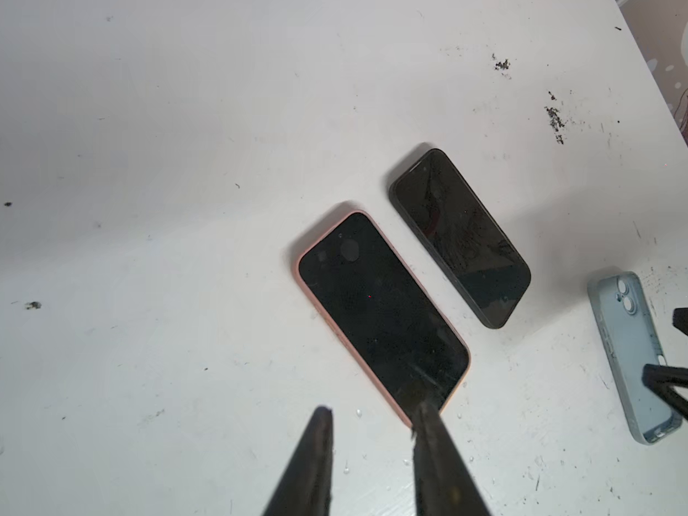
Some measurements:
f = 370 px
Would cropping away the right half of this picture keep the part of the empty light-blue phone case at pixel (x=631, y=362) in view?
no
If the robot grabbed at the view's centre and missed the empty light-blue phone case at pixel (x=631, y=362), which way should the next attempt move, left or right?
right
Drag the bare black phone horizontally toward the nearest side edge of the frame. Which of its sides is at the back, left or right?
left
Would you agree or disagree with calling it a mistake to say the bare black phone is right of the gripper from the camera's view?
disagree
